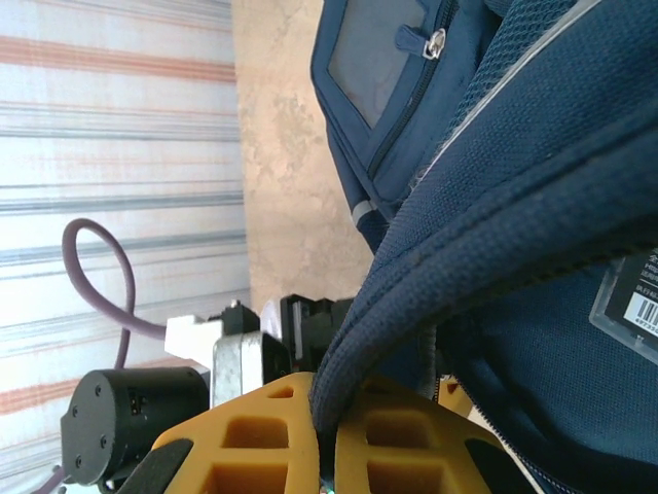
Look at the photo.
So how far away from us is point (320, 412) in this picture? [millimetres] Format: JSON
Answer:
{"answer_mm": 68}
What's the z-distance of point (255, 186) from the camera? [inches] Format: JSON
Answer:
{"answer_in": 26}
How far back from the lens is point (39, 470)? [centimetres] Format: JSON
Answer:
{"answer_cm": 66}
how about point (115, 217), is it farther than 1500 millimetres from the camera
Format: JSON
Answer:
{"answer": false}
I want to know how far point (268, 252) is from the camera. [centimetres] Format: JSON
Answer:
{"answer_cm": 63}
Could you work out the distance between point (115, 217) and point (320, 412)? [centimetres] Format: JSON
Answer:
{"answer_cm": 70}
